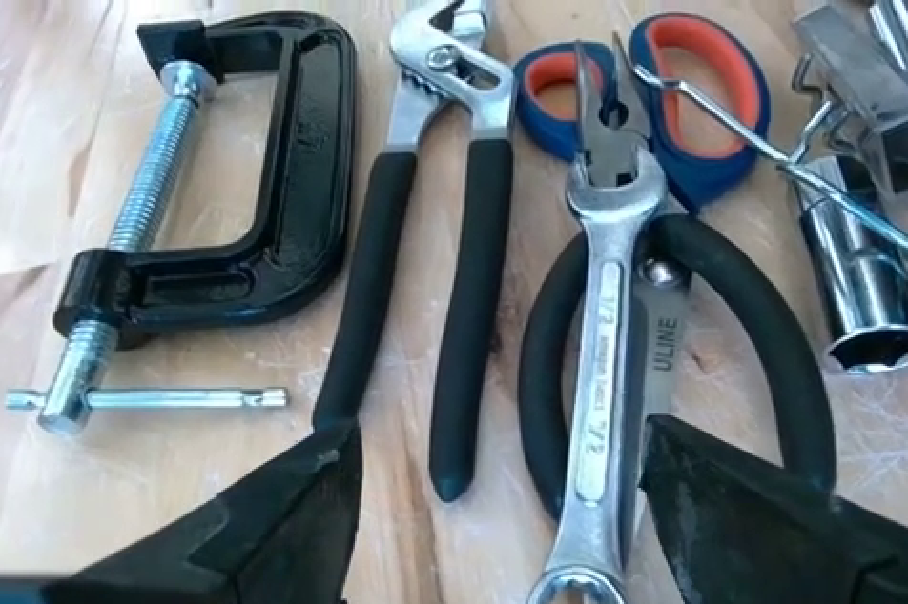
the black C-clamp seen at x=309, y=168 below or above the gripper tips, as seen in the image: above
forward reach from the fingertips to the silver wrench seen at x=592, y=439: 1.0 inches
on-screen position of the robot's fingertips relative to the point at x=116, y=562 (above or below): above
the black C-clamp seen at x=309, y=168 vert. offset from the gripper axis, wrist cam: 1.5 inches up
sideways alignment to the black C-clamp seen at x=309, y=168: 2.2 inches left
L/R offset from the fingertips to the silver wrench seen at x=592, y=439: 0.8 inches right
